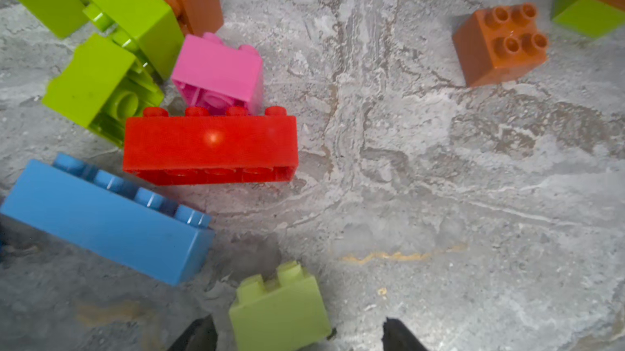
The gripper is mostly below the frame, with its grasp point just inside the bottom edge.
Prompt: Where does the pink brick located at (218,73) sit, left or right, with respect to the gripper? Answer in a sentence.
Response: The lateral correction needed for the pink brick located at (218,73) is to the left.

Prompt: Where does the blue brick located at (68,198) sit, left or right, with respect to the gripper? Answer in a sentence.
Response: The lateral correction needed for the blue brick located at (68,198) is to the left.

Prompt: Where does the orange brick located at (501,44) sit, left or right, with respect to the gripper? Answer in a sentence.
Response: The lateral correction needed for the orange brick located at (501,44) is to the right.

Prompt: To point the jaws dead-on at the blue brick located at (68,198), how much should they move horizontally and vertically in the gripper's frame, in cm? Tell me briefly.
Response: Move 7.9 centimetres to the left and 4.0 centimetres up.

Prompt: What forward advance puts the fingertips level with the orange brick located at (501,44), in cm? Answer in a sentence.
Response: In the gripper's forward direction, the gap from the tips to the orange brick located at (501,44) measures 8.9 centimetres.

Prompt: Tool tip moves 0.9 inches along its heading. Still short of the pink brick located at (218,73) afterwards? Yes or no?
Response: yes

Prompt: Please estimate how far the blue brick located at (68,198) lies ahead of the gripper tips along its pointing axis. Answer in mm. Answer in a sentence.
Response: Only counting the approach direction, the blue brick located at (68,198) is forward of the fingertip plane by 19 millimetres.

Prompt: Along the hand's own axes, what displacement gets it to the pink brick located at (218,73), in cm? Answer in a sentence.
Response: Move the gripper 3.1 centimetres to the left, 7.5 centimetres up and 5.2 centimetres forward.

